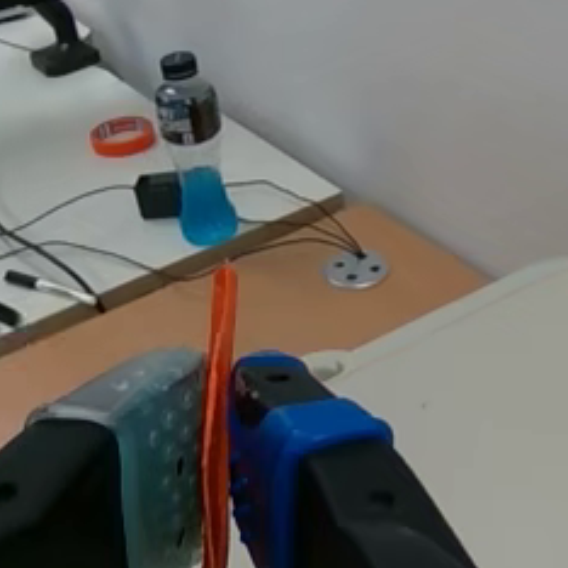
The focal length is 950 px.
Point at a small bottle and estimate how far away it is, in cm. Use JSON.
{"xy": [188, 98], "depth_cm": 103.3}
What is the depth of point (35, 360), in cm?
102.6
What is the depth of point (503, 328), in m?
0.63
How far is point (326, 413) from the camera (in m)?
0.11
